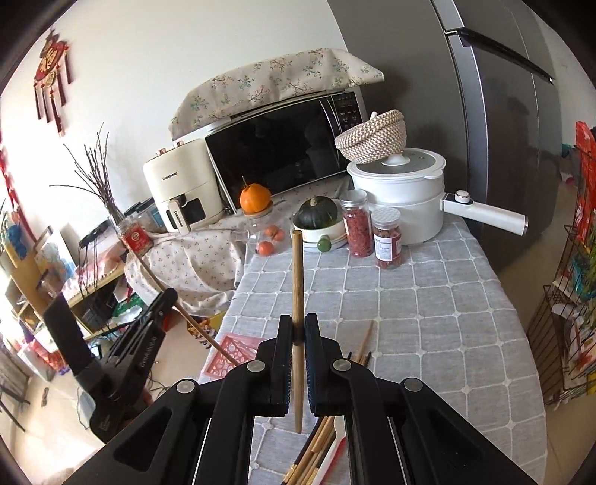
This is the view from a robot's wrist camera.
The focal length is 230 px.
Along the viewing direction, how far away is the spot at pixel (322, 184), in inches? approx. 26.9in
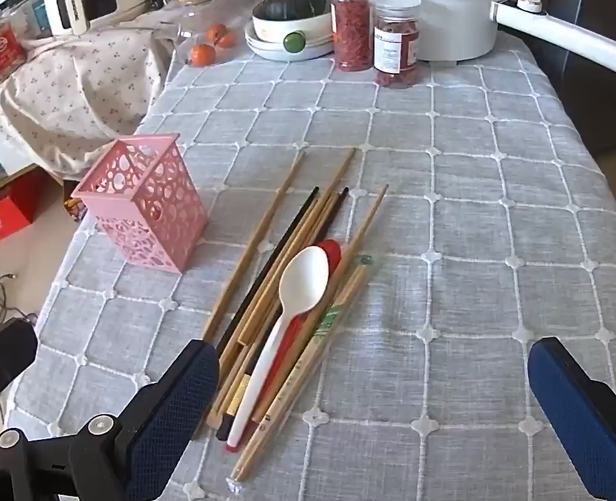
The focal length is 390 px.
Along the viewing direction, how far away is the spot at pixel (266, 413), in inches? approx. 9.6in
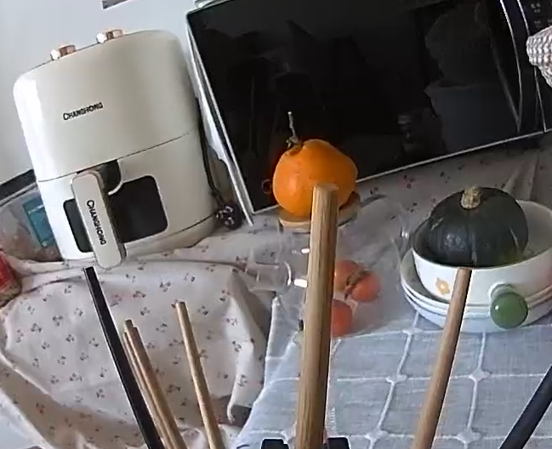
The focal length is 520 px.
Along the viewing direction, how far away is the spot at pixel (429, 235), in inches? approx. 18.8in
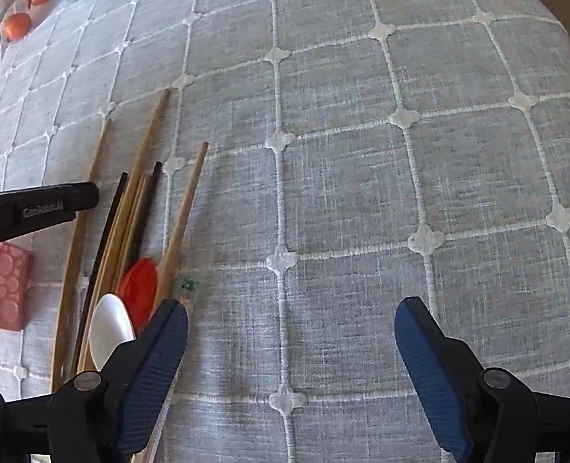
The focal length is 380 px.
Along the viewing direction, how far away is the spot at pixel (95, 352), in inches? approx. 7.6in
